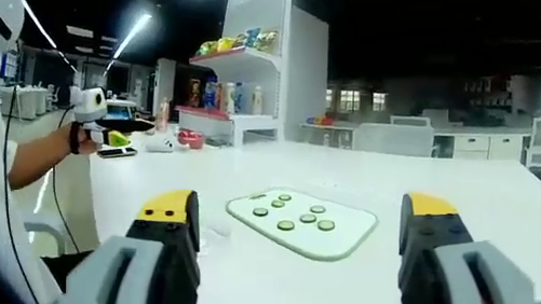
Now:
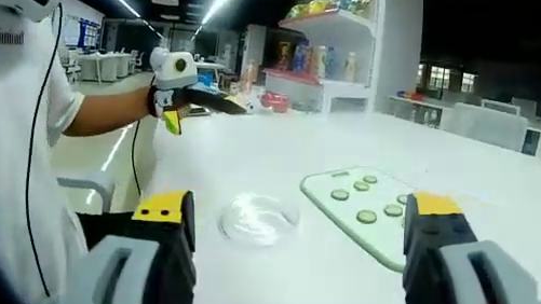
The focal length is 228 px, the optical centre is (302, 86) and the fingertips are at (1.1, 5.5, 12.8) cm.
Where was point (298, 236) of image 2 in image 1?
[231, 247]
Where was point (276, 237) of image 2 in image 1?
[210, 248]
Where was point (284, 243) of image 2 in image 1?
[219, 254]
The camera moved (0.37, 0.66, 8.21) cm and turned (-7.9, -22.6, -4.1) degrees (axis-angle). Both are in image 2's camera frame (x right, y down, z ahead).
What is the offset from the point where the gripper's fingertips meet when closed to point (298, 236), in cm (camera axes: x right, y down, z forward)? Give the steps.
In image 1: (231, 247)
Lens distortion: too large to triangulate
Depth ≈ 25.3 cm
Right of the camera ≈ -0.5 cm
Down from the camera ≈ 19.7 cm
Offset = (right, down, depth) - fingertips = (-0.5, 19.7, 25.3) - (1.1, 5.5, 12.8) = (-1.6, 14.2, 12.5) cm
Would the fingertips close on that exact spot? no
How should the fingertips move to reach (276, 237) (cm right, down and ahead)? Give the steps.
In image 1: (210, 248)
Lens distortion: too large to triangulate
Depth ≈ 24.5 cm
Right of the camera ≈ -3.3 cm
Down from the camera ≈ 19.4 cm
Offset = (right, down, depth) - fingertips = (-3.3, 19.4, 24.5) - (1.1, 5.5, 12.8) = (-4.4, 13.9, 11.7) cm
Would the fingertips close on that exact spot? no
